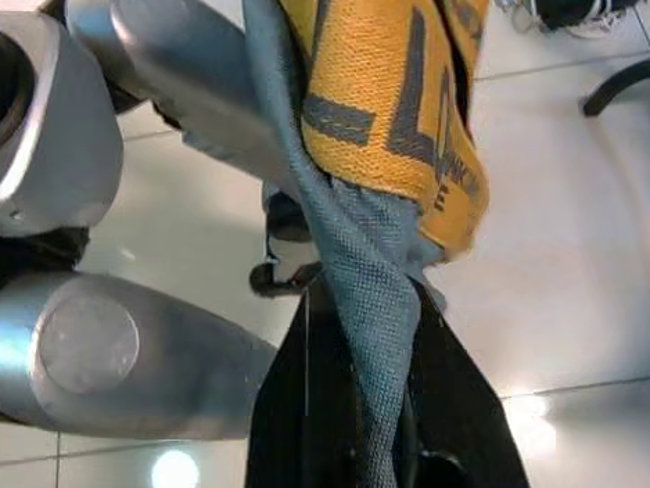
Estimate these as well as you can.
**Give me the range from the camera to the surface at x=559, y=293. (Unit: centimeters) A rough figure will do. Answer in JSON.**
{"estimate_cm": 89}

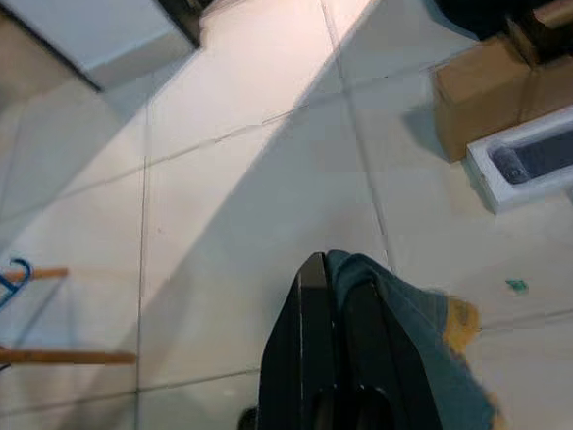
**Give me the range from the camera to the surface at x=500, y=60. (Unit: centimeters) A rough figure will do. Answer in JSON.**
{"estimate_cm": 58}

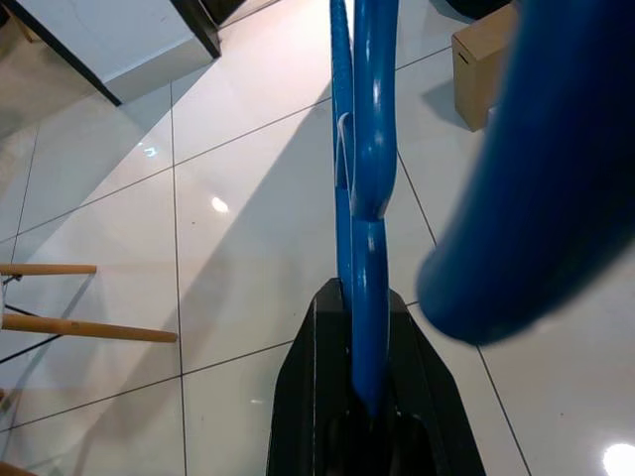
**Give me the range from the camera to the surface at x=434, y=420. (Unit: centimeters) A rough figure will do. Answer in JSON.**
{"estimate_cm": 6}

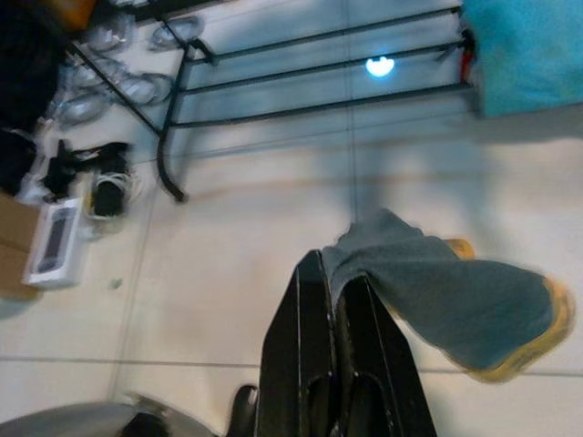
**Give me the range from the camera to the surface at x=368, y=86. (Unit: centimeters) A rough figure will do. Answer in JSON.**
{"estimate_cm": 94}

